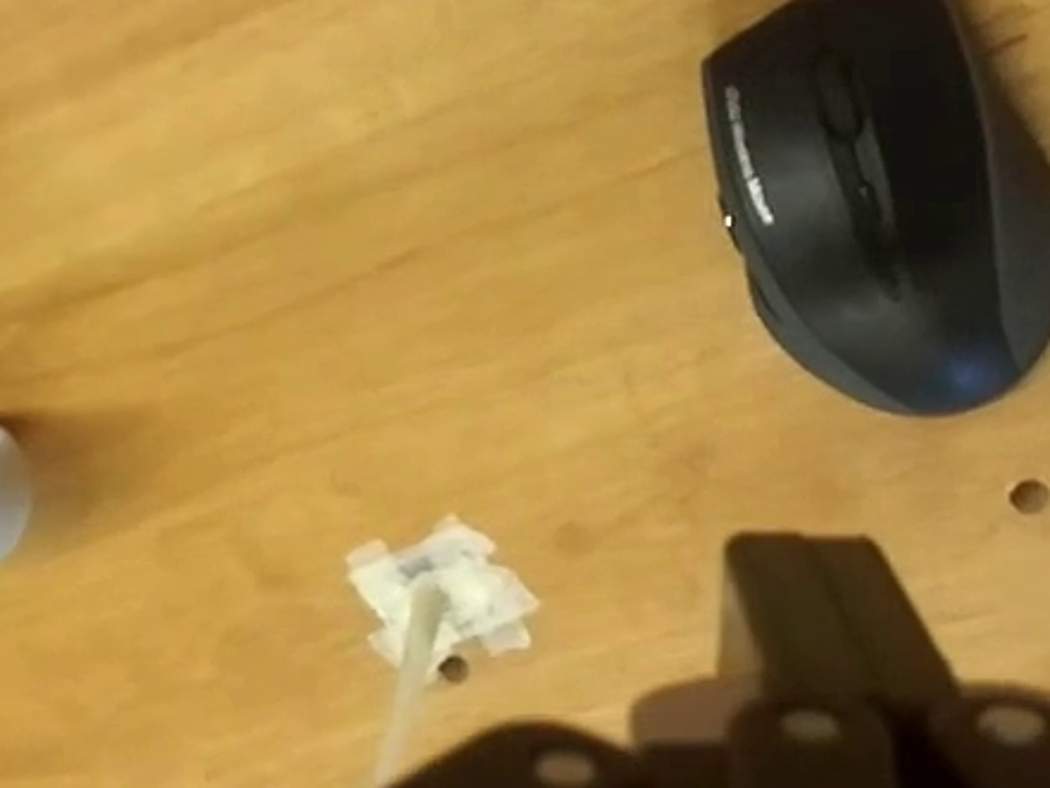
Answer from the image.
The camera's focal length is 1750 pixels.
<question>What is the maximum extent of the mouse at pixel <894, 198>?
A: 0.206 m
B: 0.098 m</question>
<answer>B: 0.098 m</answer>
<question>open gripper how much for the mouse at pixel <894, 198>?
A: 0.047 m
B: 0.066 m</question>
<answer>B: 0.066 m</answer>
